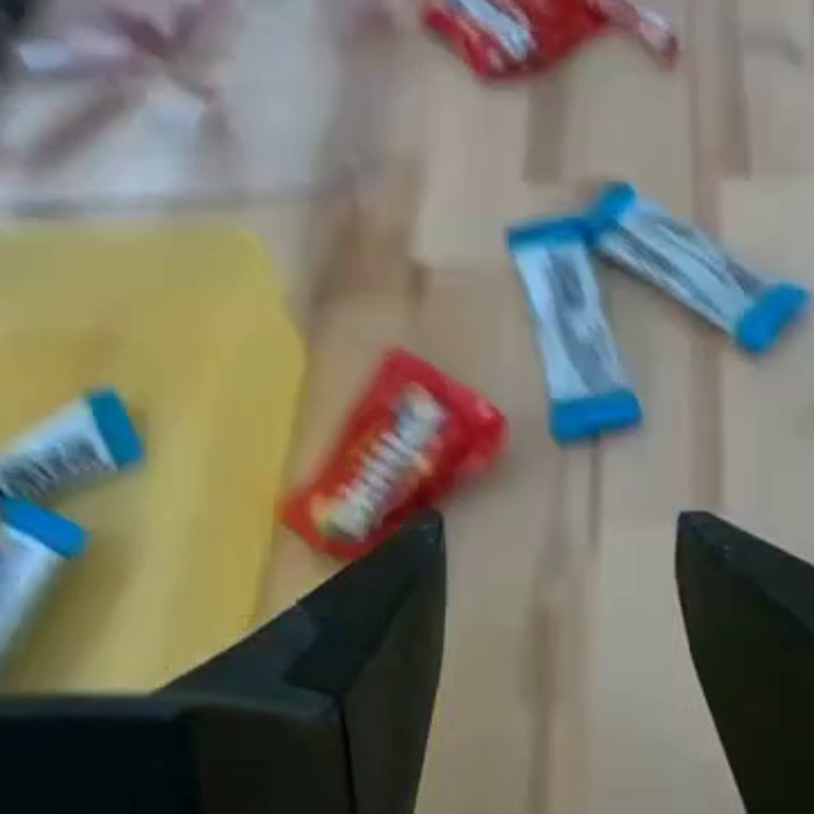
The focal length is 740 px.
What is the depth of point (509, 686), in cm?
24.3
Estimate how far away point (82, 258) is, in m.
0.281
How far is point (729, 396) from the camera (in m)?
0.273
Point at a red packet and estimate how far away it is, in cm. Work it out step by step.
Location: (423, 437)
Edges: (338, 556), (457, 382)
Span in the image = sqrt((457 - 338)**2 + (556 - 382)**2) = 211 px
Real span ~ 7.7 cm
Distance = focal length * real span / span in the image = 740 * 7.7 / 211 = 27.0 cm
